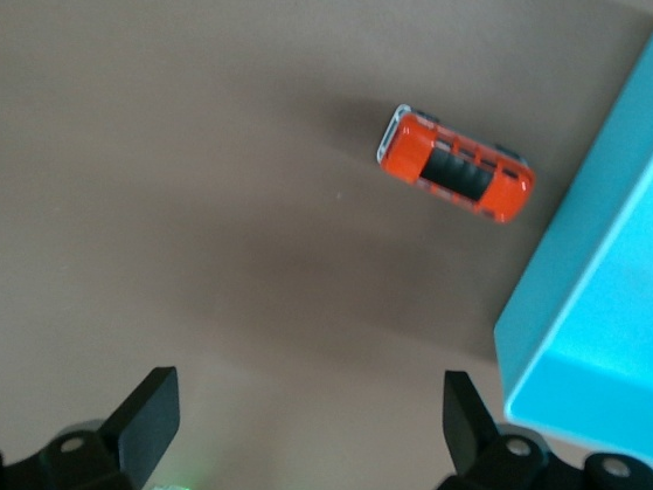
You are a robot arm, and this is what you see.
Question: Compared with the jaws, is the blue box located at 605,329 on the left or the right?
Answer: Right, I think.

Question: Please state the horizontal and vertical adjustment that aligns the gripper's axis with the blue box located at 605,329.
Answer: Go 0.267 metres right and 0.080 metres down.

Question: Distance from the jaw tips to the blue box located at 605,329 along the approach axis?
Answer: 0.262 metres.

